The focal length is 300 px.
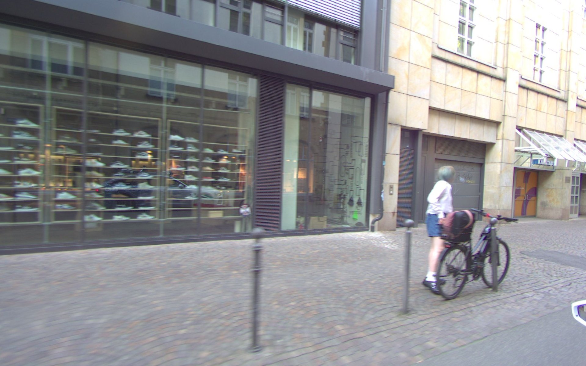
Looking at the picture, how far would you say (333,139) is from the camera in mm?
10270

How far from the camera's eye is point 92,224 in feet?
22.6

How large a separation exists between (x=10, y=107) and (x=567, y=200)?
87.2 ft

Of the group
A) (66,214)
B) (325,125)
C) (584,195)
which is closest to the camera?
(66,214)

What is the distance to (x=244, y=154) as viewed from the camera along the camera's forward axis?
706cm

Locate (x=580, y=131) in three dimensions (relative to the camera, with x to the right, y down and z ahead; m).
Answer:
(14.66, -2.65, 15.42)

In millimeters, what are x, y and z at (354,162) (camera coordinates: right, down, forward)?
(1816, -674, 9239)

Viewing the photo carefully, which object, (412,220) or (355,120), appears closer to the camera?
(412,220)

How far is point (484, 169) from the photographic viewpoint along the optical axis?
12358 millimetres

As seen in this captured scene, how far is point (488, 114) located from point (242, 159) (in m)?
10.0

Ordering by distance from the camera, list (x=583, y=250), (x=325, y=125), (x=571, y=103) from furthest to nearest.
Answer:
(x=571, y=103) > (x=325, y=125) > (x=583, y=250)

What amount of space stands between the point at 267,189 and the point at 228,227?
4.20ft

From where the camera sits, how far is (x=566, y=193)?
1473cm

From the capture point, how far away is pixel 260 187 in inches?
280

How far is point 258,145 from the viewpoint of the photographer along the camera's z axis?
7.00 metres

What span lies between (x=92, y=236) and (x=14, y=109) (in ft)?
36.5

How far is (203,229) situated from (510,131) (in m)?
12.4

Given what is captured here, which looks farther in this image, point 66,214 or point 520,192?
point 520,192

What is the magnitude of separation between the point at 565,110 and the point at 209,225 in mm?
17107

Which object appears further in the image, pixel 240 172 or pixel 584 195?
pixel 584 195

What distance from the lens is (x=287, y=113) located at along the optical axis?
25.2ft

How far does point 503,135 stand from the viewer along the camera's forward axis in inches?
467

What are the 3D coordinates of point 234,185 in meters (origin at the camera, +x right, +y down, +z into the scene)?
(-1.42, 0.00, 6.98)
